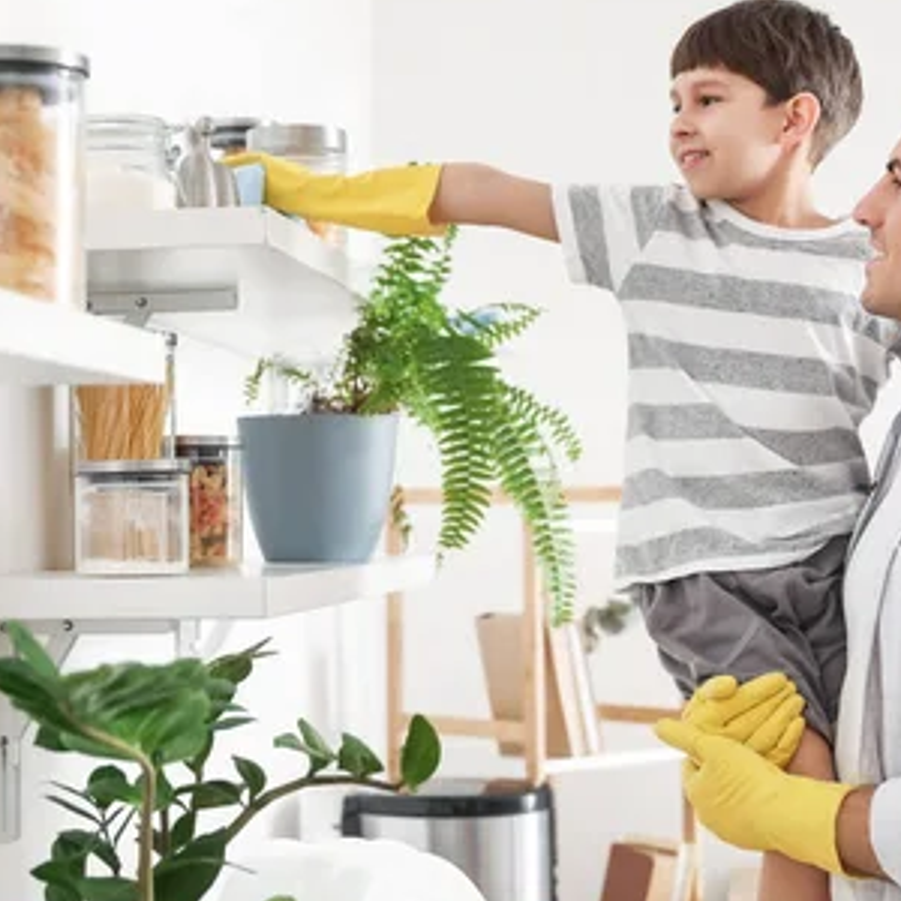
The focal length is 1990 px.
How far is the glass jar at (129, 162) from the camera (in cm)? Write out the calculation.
Edges: (129, 113), (129, 210)
Physical span ≈ 6.8 cm
Apparent span = 210 - 113 = 97 px
Depth = focal length × physical span / apparent span = 1990 × 6.8 / 97 = 139.5 cm
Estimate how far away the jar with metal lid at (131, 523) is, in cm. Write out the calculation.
Edges: (131, 460), (131, 574)
Physical span ≈ 7.8 cm
Apparent span = 574 - 460 = 114 px
Depth = focal length × physical span / apparent span = 1990 × 7.8 / 114 = 136.2 cm
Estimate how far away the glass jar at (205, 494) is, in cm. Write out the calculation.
Edges: (206, 435), (213, 568)
Physical span ≈ 10.2 cm
Apparent span = √((213 - 206)² + (568 - 435)²) = 133 px
Depth = focal length × physical span / apparent span = 1990 × 10.2 / 133 = 152.6 cm
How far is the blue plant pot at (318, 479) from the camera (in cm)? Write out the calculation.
Edges: (244, 485), (393, 485)
Physical span ≈ 12.6 cm
Apparent span = 393 - 244 = 149 px
Depth = focal length × physical span / apparent span = 1990 × 12.6 / 149 = 168.3 cm
